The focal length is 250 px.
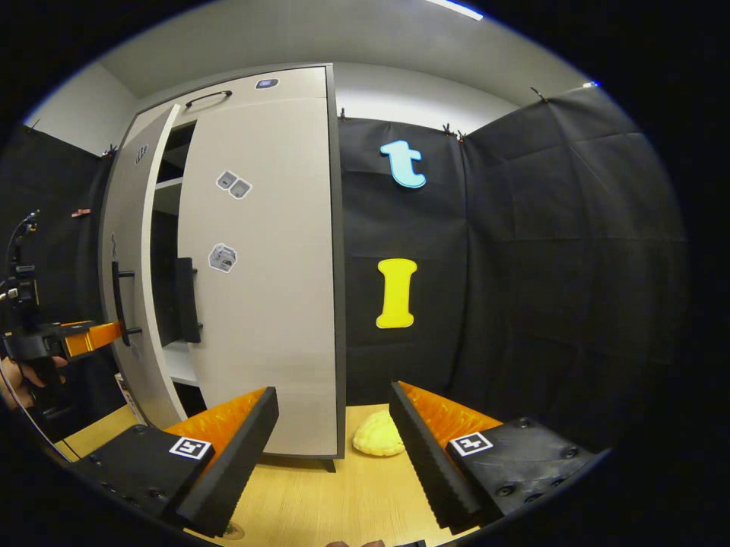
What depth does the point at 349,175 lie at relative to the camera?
959 mm

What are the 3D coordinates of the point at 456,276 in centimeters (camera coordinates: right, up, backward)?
(43.0, -1.2, -108.2)

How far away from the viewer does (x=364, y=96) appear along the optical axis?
1.01 m

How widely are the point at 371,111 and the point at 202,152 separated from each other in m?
1.07

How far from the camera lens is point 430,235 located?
3.443 feet

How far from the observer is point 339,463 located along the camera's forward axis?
18.72 inches

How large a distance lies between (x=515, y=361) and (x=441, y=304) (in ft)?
1.49

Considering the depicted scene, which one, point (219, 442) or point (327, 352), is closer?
point (219, 442)

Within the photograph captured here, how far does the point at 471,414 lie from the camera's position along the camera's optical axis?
0.09 m

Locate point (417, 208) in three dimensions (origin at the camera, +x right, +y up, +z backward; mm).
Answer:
(238, 325, -1034)

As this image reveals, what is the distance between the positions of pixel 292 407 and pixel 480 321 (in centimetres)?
91.6

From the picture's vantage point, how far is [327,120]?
344 mm

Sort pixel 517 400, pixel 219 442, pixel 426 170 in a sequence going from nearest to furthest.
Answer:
pixel 219 442 → pixel 517 400 → pixel 426 170

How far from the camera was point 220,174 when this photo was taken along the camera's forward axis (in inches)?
12.26

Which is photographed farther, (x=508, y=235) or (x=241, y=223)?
(x=508, y=235)

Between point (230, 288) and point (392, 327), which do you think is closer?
point (230, 288)

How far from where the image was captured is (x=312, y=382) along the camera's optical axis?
14.21 inches

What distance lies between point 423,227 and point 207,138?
0.91 metres

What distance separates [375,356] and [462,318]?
0.47 m

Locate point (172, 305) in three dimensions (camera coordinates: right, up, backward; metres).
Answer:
(-0.580, -0.111, -0.567)

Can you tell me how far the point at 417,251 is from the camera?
3.408ft

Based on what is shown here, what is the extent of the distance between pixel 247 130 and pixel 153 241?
449 millimetres

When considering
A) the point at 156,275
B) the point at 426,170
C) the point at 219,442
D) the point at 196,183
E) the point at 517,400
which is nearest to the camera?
the point at 219,442
